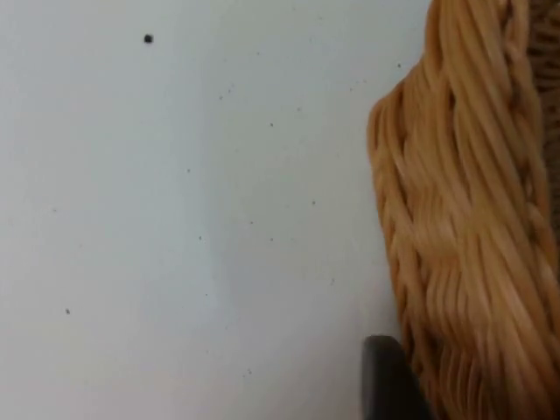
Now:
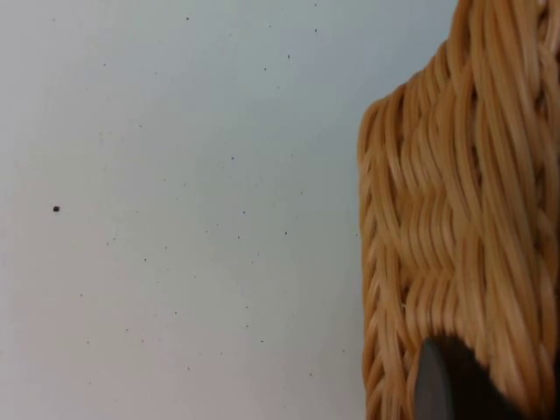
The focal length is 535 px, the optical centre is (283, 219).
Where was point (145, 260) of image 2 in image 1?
[270, 125]
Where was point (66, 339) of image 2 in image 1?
[170, 231]
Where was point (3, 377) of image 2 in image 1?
[85, 283]
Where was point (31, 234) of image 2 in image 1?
[112, 77]
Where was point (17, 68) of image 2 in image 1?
out of view
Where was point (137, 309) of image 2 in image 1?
[262, 194]
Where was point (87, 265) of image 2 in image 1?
[192, 128]
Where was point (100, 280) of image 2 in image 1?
[211, 151]
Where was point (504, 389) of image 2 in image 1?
on the gripper
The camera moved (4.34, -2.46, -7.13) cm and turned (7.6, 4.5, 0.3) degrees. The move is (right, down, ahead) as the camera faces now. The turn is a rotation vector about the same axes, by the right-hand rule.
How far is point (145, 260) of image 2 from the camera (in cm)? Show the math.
Match in image 1: (270, 125)
Lens distortion: small
Corrected for the turn = (270, 125) rotated by (-7.6, -4.5, -0.3) degrees = (228, 197)
Shift in x = 228 - 145 = 83 px
Pixels from centre = 228 - 283 = -55 px
Depth = (focal length * move right - pixels from centre * move ahead) / shift = (535 * 4.34 - (-55) * (-7.13)) / 83 = (2321.9 - 392.15) / 83 = 1929.75 / 83 = 23.2 cm
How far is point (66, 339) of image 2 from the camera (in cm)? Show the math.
Match in image 1: (170, 231)
Lens distortion: small
Corrected for the turn = (170, 231) rotated by (-7.6, -4.5, -0.3) degrees = (124, 304)
Shift in x = 124 - 66 = 58 px
Pixels from centre = 124 - 283 = -159 px
Depth = (focal length * move right - pixels from centre * move ahead) / shift = (535 * 4.34 - (-159) * (-7.13)) / 58 = (2321.9 - 1133.67) / 58 = 1188.23 / 58 = 20.5 cm
